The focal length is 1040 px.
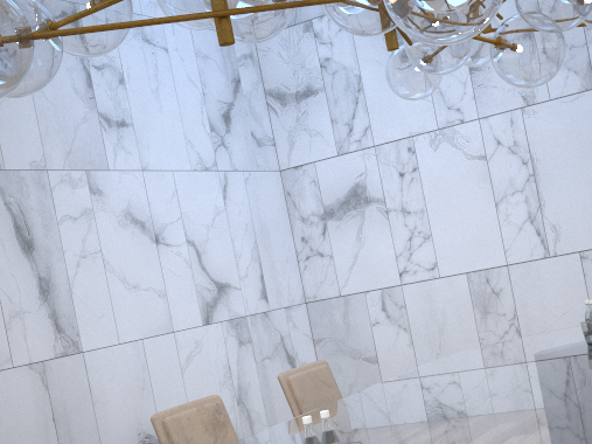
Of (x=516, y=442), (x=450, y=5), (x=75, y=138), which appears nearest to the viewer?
(x=450, y=5)

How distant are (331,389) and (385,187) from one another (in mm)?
3955

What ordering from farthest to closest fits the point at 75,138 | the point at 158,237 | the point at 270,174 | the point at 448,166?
1. the point at 270,174
2. the point at 448,166
3. the point at 158,237
4. the point at 75,138

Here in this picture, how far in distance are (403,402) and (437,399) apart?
0.17 m

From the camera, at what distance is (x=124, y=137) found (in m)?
7.87

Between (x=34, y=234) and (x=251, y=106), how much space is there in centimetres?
312

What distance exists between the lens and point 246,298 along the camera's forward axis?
28.9 feet

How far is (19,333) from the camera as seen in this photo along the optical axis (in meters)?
6.59

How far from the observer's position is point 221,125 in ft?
29.6

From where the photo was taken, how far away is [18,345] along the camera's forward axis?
6.57m

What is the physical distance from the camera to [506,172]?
28.1 ft

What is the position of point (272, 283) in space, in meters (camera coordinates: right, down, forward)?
(-0.21, 0.55, 9.20)

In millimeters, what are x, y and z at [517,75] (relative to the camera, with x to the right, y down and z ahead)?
(832, -548, 3878)

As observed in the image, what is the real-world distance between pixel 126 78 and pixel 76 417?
2.66 meters

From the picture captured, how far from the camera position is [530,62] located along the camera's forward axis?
3832 millimetres

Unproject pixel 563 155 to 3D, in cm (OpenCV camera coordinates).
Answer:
(216, -53, 832)

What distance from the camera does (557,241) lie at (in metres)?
8.37

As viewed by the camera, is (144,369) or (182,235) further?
(182,235)

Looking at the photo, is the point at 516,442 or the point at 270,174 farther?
the point at 270,174

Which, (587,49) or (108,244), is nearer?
(108,244)

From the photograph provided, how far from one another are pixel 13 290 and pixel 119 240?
1124mm

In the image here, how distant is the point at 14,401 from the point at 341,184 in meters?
3.91

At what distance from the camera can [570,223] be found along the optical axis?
8.31 metres
